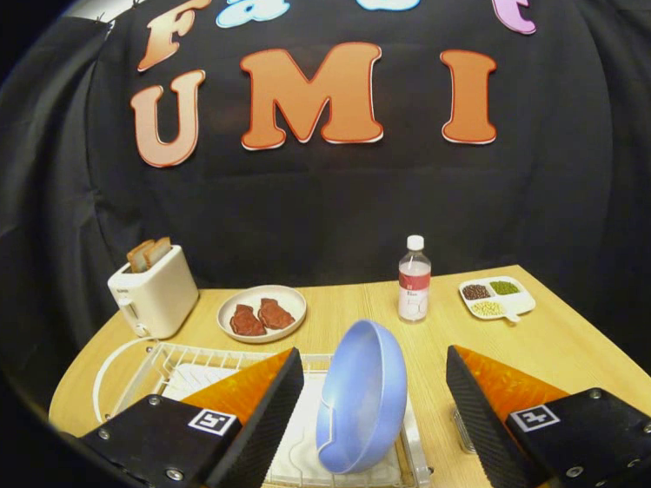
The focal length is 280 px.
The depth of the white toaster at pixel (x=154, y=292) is 46.3 cm.
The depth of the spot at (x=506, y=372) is 9.2 cm.
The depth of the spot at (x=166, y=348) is 38.6 cm.
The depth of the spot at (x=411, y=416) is 27.9 cm.
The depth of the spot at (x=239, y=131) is 62.4 cm.
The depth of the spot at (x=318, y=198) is 67.7 cm.
